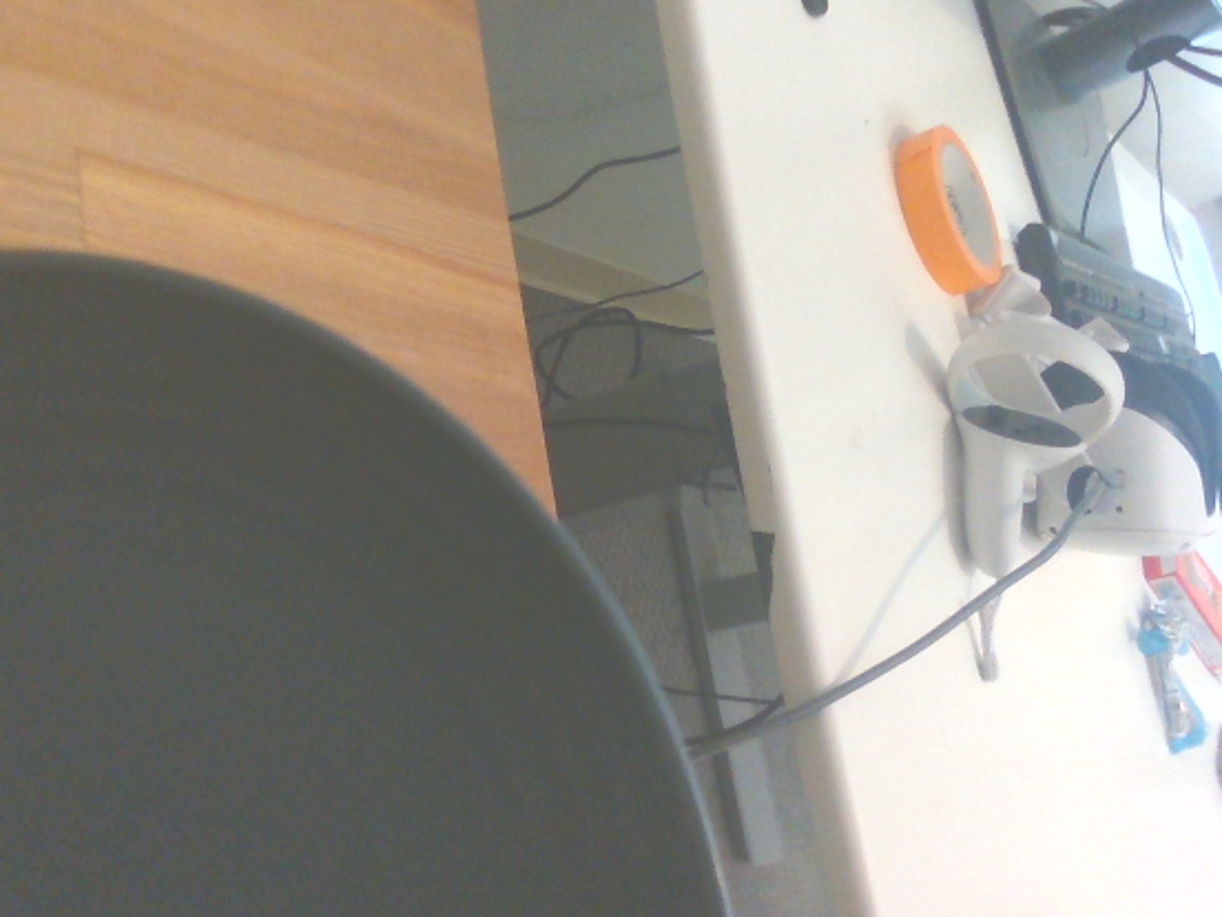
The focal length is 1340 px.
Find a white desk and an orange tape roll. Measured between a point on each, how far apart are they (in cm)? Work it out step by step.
White desk: at (798, 408), depth ≈ 62.4 cm
Orange tape roll: at (946, 209), depth ≈ 81.1 cm
Gap across the image ≈ 17.0 cm
Depth gap = 81.1 - 62.4 = 18.7 cm
Distance = sqrt(gap across the image^2 + depth gap^2) = sqrt(17.0^2 + 18.7^2) = 25.3 cm
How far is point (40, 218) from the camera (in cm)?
33.3
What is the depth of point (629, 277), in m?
1.676
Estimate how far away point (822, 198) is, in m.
0.724
